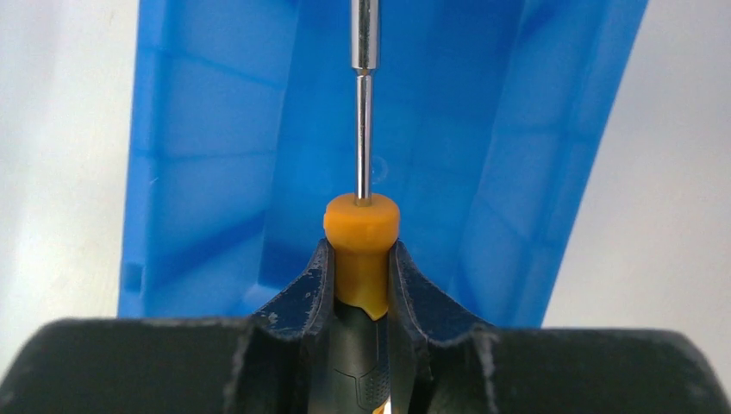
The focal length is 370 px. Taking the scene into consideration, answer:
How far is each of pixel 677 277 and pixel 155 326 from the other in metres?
0.28

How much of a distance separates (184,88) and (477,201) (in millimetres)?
161

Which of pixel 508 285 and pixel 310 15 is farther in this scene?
pixel 310 15

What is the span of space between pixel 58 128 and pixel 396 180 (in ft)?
0.78

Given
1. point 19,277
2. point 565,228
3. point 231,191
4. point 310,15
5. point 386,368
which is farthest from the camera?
point 19,277

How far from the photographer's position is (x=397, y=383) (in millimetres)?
87

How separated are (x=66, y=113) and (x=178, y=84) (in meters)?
0.18

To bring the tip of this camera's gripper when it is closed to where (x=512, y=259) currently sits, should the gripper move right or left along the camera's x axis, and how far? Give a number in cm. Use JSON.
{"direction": "right", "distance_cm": 5.4}

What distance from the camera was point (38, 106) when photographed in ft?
0.83

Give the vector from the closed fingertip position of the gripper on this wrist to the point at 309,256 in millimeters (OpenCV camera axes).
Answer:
(-37, 16, 95)

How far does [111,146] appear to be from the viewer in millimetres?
251

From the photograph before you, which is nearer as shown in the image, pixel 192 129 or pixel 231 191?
pixel 192 129

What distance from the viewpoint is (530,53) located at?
0.18m

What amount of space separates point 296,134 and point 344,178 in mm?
40

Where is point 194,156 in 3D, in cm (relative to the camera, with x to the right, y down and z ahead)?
(-7.1, -2.1, 15.2)

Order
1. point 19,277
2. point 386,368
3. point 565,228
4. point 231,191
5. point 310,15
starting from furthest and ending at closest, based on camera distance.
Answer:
point 19,277 > point 310,15 > point 231,191 > point 386,368 > point 565,228

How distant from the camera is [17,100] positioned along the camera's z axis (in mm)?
254

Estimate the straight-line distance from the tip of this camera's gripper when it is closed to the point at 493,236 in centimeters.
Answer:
6.2

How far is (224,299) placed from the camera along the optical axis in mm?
209

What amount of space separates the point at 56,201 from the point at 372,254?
267 millimetres

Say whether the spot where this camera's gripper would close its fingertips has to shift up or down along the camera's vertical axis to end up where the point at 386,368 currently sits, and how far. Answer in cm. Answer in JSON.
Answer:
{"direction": "down", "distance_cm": 4.3}

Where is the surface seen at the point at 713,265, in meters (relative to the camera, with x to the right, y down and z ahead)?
(0.201, 0.034, 0.214)

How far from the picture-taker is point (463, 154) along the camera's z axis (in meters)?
0.22

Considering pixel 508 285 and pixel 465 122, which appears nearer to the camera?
pixel 508 285

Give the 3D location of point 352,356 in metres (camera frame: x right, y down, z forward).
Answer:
(-0.006, 0.052, 0.130)

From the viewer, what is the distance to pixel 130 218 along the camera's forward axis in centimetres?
13.3

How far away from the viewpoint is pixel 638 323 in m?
0.23
